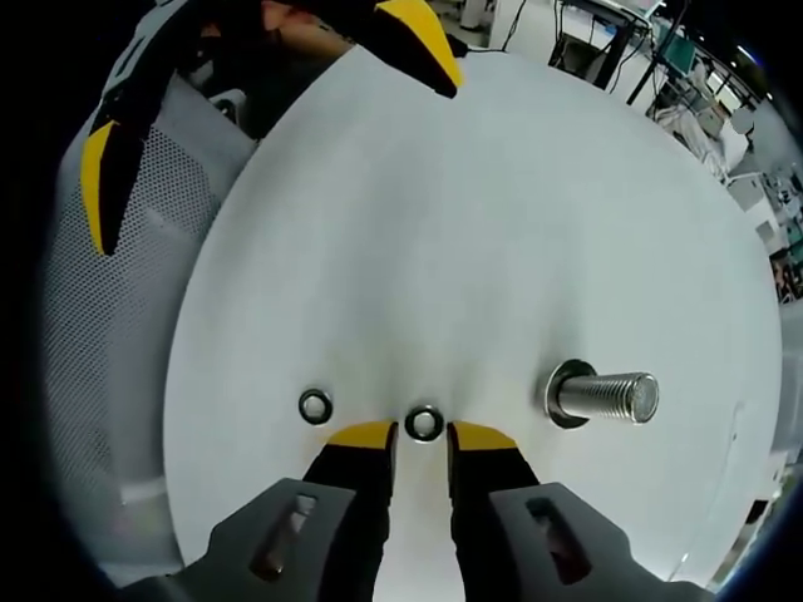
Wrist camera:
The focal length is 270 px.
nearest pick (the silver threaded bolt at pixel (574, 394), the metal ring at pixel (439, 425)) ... the silver threaded bolt
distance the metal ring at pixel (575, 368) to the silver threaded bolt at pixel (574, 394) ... 1.9 cm
